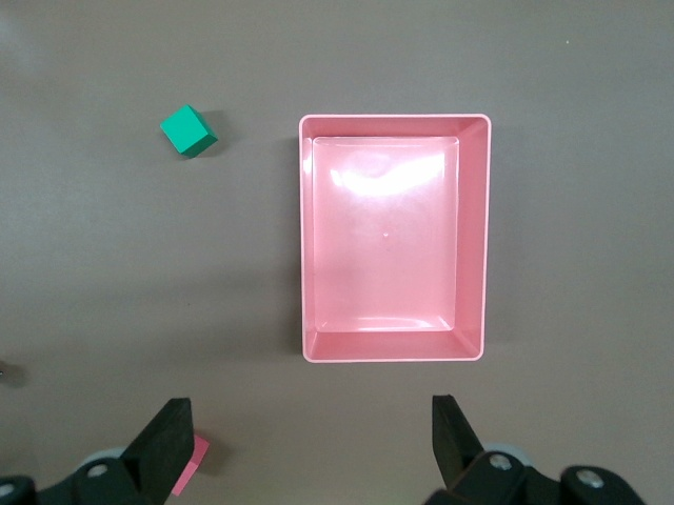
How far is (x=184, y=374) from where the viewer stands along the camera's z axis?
651 millimetres

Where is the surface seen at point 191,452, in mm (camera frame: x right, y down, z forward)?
(-55, 74, 149)

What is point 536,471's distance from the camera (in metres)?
0.105

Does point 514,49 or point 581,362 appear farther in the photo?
point 581,362

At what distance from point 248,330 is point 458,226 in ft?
1.195

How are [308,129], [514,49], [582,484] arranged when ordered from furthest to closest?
[514,49], [308,129], [582,484]

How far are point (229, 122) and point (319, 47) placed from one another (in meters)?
0.171

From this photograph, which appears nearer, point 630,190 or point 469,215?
point 469,215

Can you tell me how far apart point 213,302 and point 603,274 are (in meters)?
0.613

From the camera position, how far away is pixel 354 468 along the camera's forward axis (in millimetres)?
674

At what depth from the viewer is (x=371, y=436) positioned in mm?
667

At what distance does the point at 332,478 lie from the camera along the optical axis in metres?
0.676

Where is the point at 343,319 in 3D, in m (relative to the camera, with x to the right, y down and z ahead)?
(0.007, 0.103, 0.643)

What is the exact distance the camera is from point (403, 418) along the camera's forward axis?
66.3cm

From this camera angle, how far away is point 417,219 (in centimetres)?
62.1

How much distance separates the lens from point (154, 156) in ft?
1.990

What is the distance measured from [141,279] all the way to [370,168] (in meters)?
0.392

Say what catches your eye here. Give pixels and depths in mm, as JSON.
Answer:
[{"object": "pink tray", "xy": [481, 231], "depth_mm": 537}]
